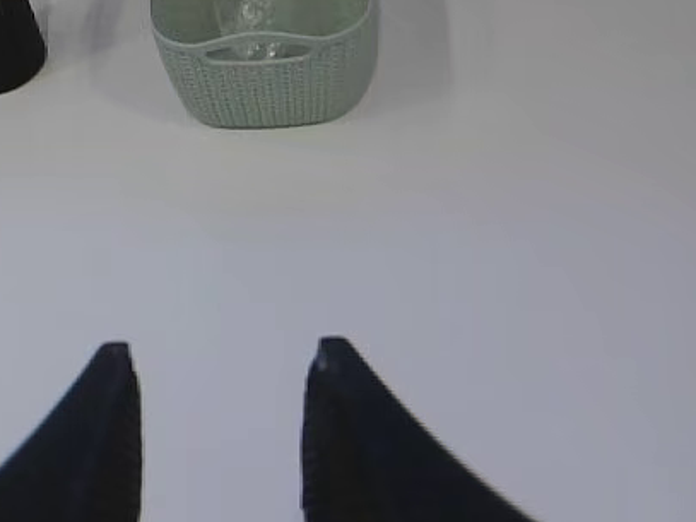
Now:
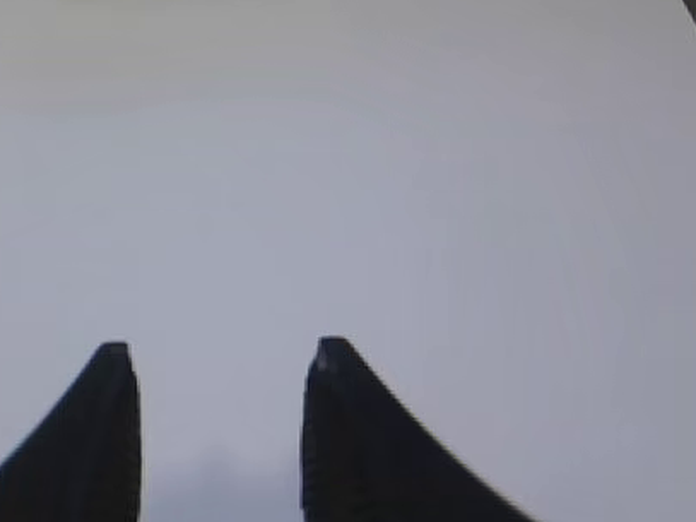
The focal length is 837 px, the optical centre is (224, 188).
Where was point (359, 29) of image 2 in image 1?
[508, 177]
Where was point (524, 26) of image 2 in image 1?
[663, 178]
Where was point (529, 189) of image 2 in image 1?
[660, 340]
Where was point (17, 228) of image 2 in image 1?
[216, 349]
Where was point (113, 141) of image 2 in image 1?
[292, 274]
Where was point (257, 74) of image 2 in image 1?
[415, 217]
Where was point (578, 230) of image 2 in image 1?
out of view
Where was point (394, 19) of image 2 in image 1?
[540, 168]
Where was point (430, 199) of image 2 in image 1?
[567, 344]
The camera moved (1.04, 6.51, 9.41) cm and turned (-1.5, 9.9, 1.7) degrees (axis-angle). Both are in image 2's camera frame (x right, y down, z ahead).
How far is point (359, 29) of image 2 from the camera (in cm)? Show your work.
Same point in image 1: (508, 177)
Lens distortion: small
With the camera's turn undone = (508, 177) rotated by (1.5, -9.9, -1.7) degrees = (354, 150)
Shift in y = 150 − 29 = 121 px
Pixels from centre = 150 − 188 = -38 px
Depth = (focal length × move down − pixels from centre × move ahead) / shift = (837 × 6.51 − (-38) × 9.41) / 121 = (5448.87 − (-357.58)) / 121 = 5806.45 / 121 = 48.0 cm
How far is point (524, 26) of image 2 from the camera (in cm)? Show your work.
Same point in image 1: (663, 178)
Lens distortion: small
With the camera's turn undone = (663, 178) rotated by (1.5, -9.9, -1.7) degrees = (492, 147)
Shift in y = 147 − 26 = 121 px
Pixels from centre = 147 − 188 = -41 px
Depth = (focal length × move down − pixels from centre × move ahead) / shift = (837 × 6.51 − (-41) × 9.41) / 121 = (5448.87 − (-385.81)) / 121 = 5834.68 / 121 = 48.2 cm
